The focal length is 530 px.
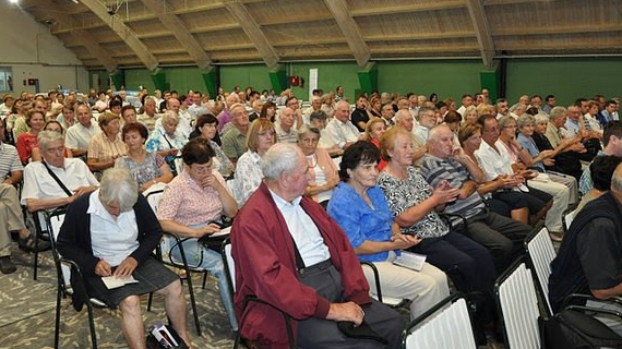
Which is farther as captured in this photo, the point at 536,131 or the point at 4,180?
the point at 536,131

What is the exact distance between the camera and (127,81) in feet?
82.7

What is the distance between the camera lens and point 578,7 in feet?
38.8

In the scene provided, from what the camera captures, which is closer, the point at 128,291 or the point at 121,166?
the point at 128,291

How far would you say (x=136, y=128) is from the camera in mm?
4582

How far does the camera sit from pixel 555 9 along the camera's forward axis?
12093 mm

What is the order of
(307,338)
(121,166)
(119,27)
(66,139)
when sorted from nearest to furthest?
(307,338), (121,166), (66,139), (119,27)

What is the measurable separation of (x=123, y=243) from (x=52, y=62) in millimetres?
25692

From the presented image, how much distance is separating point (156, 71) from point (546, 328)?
2255cm

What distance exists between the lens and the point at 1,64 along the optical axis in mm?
23643

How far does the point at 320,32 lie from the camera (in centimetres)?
1645

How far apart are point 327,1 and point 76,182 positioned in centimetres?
1125

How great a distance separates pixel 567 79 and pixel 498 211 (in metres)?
10.2

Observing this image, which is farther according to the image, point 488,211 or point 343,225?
point 488,211

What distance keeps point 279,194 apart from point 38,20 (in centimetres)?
2624

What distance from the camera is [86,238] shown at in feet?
9.54

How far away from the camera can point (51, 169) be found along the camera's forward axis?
423 cm

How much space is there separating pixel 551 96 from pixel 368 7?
5.28 meters

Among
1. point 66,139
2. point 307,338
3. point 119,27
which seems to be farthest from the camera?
point 119,27

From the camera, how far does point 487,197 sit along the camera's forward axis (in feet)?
16.3

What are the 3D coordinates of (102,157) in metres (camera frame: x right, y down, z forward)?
(-2.23, -0.18, 5.64)

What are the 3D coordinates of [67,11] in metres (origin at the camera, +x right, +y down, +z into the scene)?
(-10.57, -7.07, 22.86)

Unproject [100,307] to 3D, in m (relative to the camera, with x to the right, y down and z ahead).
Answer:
(-1.11, 0.70, 2.78)
